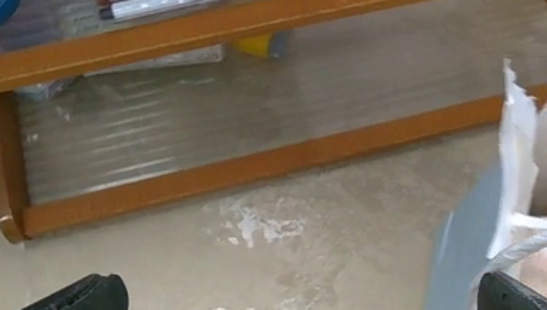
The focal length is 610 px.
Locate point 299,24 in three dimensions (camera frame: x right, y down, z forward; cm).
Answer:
(1.6, -7.5, 35.9)

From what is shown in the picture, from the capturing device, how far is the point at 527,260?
27.2 cm

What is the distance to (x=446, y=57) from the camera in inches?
20.61

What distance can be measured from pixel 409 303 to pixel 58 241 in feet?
0.884

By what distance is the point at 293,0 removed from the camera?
1.185 ft

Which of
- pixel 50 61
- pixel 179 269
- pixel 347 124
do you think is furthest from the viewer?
pixel 347 124

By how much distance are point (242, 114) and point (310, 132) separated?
0.057 m

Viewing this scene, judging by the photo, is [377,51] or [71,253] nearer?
[71,253]

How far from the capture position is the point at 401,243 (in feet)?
1.534

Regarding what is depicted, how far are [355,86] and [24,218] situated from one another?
275 mm

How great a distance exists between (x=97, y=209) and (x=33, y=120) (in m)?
0.100

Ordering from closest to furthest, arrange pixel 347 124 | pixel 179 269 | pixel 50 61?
pixel 50 61 < pixel 179 269 < pixel 347 124

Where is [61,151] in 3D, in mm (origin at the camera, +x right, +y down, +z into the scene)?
(-161, -2, 487)

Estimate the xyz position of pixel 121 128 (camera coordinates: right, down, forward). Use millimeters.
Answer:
(-117, -20, 491)

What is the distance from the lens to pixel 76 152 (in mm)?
486

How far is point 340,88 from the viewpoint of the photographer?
20.21 inches

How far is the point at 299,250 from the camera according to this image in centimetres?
46.8

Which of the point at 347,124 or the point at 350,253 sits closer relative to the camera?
the point at 350,253

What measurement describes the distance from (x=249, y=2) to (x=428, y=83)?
0.213 metres

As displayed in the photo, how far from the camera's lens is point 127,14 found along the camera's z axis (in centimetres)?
34.9

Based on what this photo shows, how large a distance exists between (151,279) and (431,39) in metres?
0.307

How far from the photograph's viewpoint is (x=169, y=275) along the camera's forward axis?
0.463m
